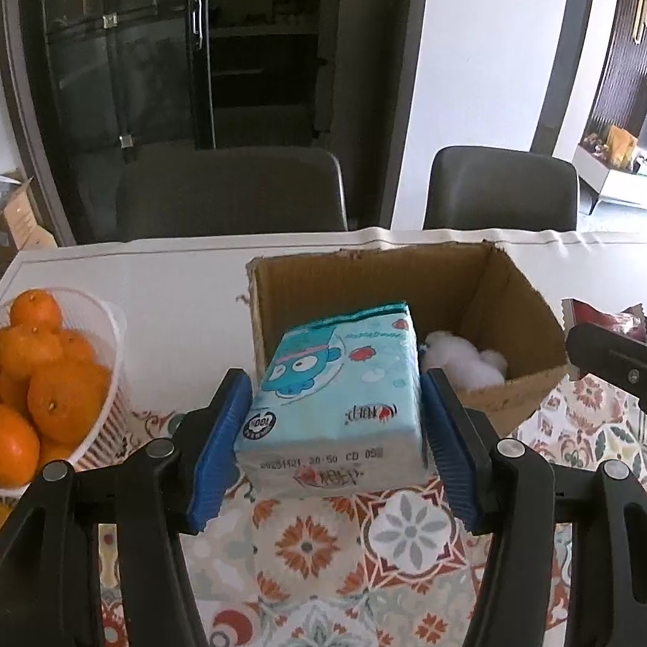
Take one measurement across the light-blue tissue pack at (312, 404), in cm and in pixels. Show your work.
True size: about 4.8 cm
Edges: (250, 411), (419, 393)
Size in the image = sqrt((419 - 250)^2 + (411 - 393)^2) = 170 px
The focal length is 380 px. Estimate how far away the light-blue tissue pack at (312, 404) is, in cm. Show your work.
Depth = focal length * true size / size in the image = 380 * 4.8 / 170 = 10.7 cm
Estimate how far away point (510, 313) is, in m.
0.33
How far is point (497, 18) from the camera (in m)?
1.02
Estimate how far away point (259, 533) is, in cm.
27.0
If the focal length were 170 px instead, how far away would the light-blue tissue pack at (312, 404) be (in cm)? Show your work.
Depth = focal length * true size / size in the image = 170 * 4.8 / 170 = 4.8 cm
